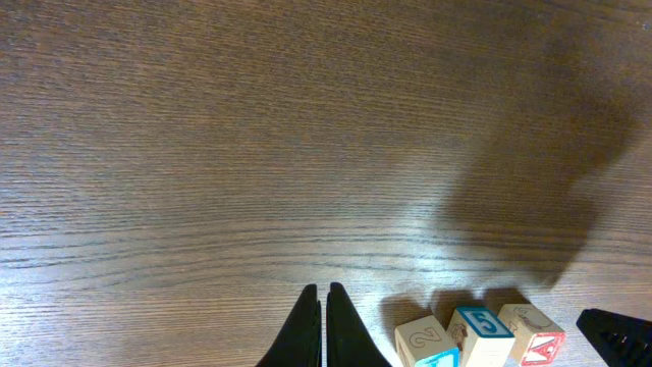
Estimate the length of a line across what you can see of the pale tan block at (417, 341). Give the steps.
Real size ≈ 3.6 cm
Endpoints: (396, 341), (451, 341)
Size in the image = 451 - 396 = 55 px
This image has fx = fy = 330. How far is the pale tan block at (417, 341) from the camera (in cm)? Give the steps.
Distance = focal length * real size / size in the image = 330 * 3.6 / 55 = 21.6 cm
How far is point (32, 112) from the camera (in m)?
0.143
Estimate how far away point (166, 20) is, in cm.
14.3
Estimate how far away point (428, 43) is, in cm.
17.2
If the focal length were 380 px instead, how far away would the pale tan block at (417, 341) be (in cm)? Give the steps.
Distance = focal length * real size / size in the image = 380 * 3.6 / 55 = 24.9 cm
